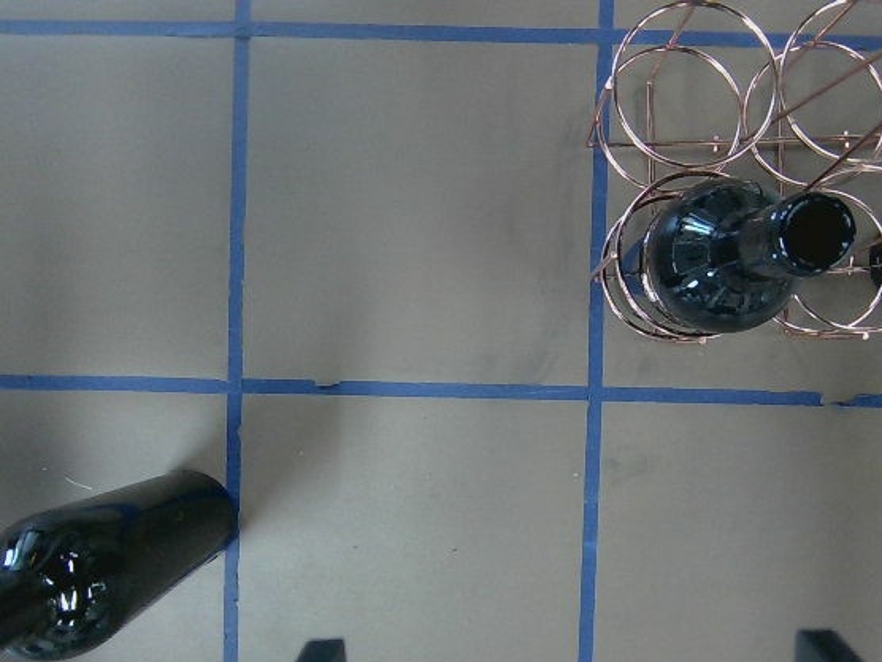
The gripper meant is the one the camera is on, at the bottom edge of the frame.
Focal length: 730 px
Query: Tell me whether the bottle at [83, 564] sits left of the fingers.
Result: Yes
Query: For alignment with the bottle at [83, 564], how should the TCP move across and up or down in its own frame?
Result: Left: 21.3 centimeters, down: 4.3 centimeters
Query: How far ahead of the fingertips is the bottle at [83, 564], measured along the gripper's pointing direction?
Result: 18.0 centimeters
